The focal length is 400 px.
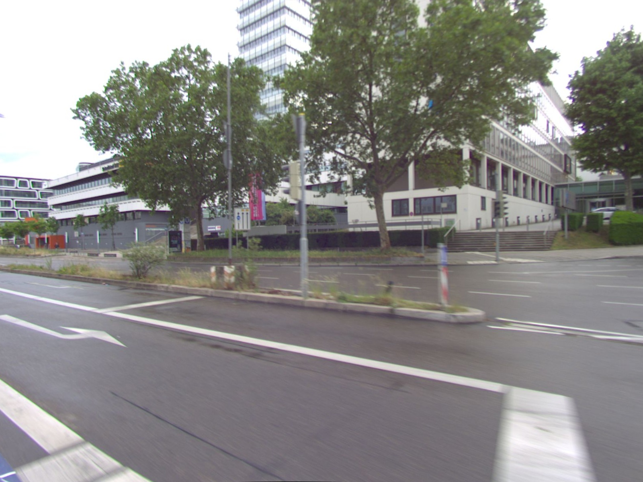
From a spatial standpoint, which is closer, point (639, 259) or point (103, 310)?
point (103, 310)

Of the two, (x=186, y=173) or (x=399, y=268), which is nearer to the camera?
(x=399, y=268)

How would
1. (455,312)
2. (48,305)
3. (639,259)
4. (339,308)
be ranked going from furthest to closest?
(639,259), (48,305), (339,308), (455,312)

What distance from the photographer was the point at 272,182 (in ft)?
110

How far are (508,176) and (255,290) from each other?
145 ft

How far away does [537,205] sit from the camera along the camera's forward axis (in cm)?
5961

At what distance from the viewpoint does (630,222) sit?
28055 millimetres

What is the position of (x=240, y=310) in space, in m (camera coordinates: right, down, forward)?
(-2.09, 1.75, 10.19)

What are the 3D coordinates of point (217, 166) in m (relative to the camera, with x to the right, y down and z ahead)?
(-8.18, -5.68, 30.87)

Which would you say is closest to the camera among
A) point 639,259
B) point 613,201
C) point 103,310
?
point 103,310

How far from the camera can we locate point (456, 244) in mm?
29421

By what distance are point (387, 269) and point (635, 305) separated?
1384cm

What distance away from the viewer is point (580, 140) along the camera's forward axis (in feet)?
112

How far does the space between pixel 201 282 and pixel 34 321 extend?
4278mm

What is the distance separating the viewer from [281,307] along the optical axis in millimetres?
9490

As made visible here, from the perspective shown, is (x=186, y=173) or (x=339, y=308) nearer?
(x=339, y=308)

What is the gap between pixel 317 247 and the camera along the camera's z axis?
33130 millimetres

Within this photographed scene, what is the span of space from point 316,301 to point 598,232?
93.6ft

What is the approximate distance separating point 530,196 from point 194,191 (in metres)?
44.9

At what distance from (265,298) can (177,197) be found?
91.0ft

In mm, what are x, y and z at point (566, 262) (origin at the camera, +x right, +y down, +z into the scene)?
(12982, 1143, 22396)

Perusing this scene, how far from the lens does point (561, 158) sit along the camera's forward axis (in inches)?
3122

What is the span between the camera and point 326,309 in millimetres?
8962
